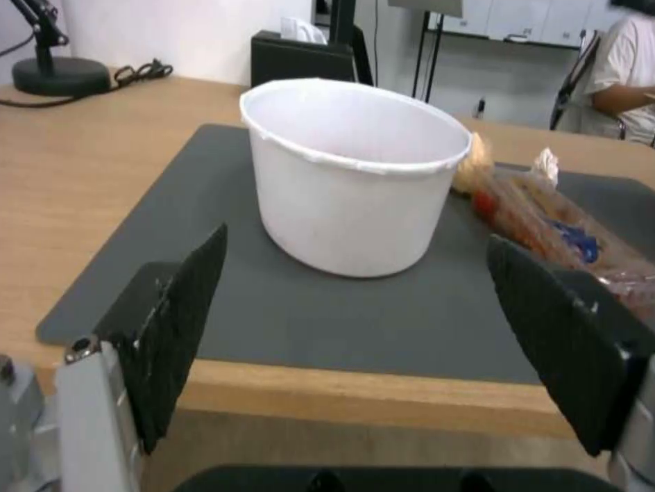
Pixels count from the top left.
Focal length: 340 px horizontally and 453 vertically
The distance of the box at (558, 235) from the bowl at (354, 175) is about 230mm.
The camera sees the bowl at (354, 175) at a depth of 269mm.
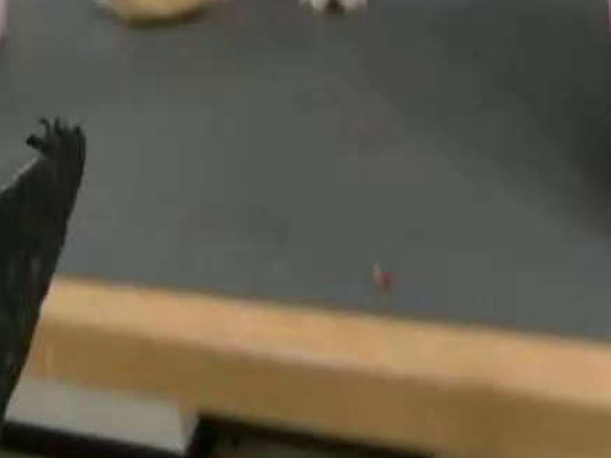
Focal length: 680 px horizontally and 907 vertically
The distance of pixel (115, 454) from pixel (284, 80) is about 1016mm.
The camera sees pixel (502, 356) at a depth of 234mm.
